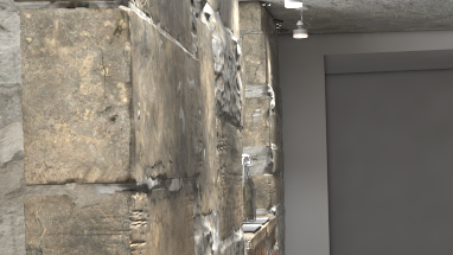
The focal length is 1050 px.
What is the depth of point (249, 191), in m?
4.59
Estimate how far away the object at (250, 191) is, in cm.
472.4
